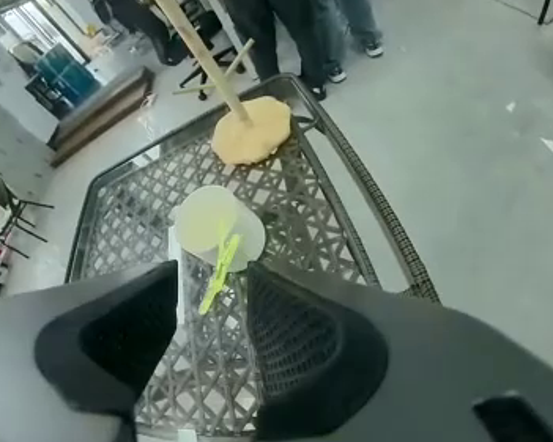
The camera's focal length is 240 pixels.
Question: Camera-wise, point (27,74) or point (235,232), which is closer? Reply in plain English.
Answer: Depth-wise, of point (27,74) and point (235,232), the nearer is point (235,232).

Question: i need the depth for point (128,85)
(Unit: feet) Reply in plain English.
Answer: The z-distance from the camera to point (128,85) is 6.2 ft.

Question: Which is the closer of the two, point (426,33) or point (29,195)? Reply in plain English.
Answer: In the comparison between point (426,33) and point (29,195), the closer to the camera is point (426,33).

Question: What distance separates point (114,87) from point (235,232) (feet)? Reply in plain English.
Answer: The vector from point (114,87) to point (235,232) has a length of 9.6 ft.

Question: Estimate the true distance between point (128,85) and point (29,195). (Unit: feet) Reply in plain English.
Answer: From point (128,85) to point (29,195) it is 5.6 ft.

